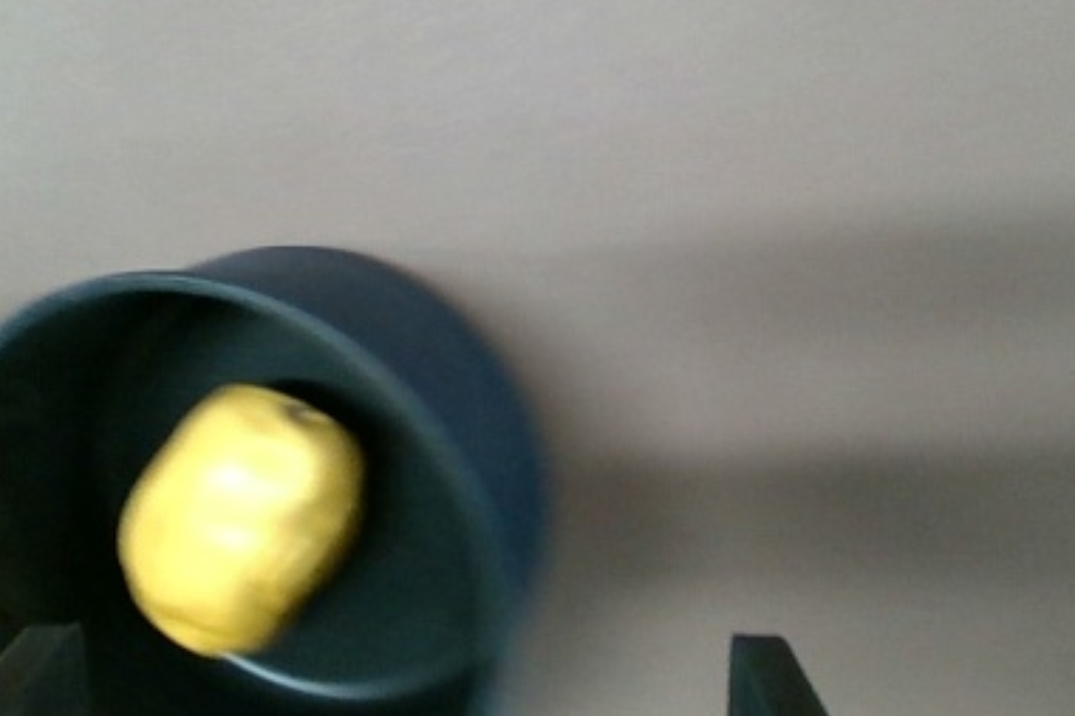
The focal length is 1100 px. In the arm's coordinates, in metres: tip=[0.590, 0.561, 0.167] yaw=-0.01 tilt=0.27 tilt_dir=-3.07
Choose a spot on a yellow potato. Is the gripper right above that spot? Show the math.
Yellow potato: at (244, 507)
Going straight down, the gripper lands at: (600, 378)
Error right in the image ≈ -0.095 m
Error up in the image ≈ -0.032 m
Image right, in the arm's axes = (cos(yaw), sin(yaw)) = (cos(-0.01), sin(-0.01)) = (1.000, -0.010)
Image up, in the arm's axes = (-sin(yaw), cos(yaw)) = (0.010, 1.000)
Move = error right × image right + error up × image up = -0.095 × (1.000, -0.010) + (-0.032) × (0.010, 1.000) = (-0.095, -0.031) m
Goal = tip + move = (0.590, 0.561) + (-0.095, -0.031) = (0.495, 0.530) m
Distance to move = √((-0.095)² + (-0.031)²) = 0.100 m
Lined up (within 0.02 m)? 0.100 ≥ 0.02, so no
